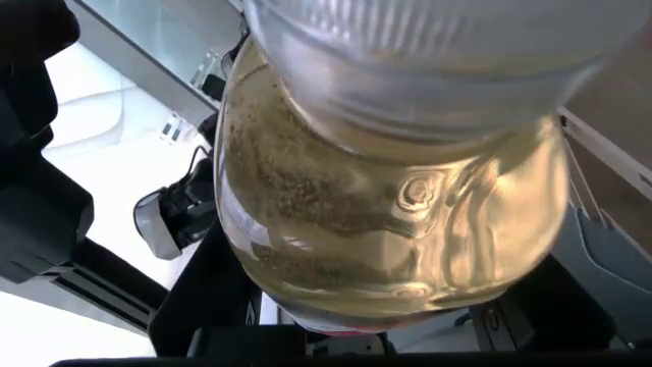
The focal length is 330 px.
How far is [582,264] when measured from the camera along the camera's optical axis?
3.454ft

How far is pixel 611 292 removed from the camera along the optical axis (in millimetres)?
958

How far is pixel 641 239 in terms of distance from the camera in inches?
34.77

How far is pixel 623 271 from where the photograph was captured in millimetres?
967

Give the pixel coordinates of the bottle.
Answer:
(396, 204)

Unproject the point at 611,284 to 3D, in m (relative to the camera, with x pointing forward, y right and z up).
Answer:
(0.968, 0.845, -0.304)

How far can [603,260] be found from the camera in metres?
1.02

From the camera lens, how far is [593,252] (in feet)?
3.45

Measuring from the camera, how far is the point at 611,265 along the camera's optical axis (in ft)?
3.27

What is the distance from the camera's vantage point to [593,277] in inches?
39.80
